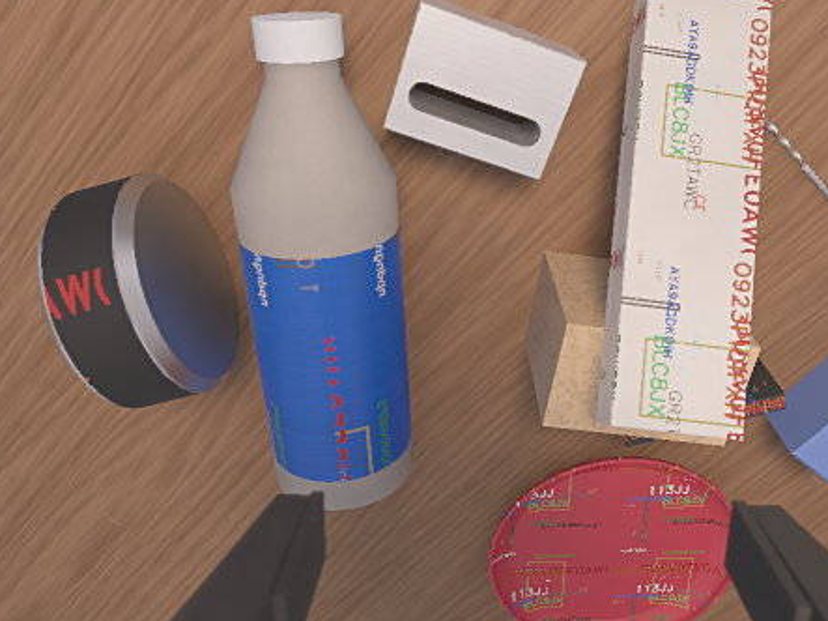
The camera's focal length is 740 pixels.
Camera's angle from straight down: 28 deg
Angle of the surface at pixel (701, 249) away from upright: 57 deg
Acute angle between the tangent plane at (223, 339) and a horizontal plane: 90 deg
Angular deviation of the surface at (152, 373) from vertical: 69 deg
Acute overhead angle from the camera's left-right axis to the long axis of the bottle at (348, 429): 87 deg
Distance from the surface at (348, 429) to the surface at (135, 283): 3.8 inches
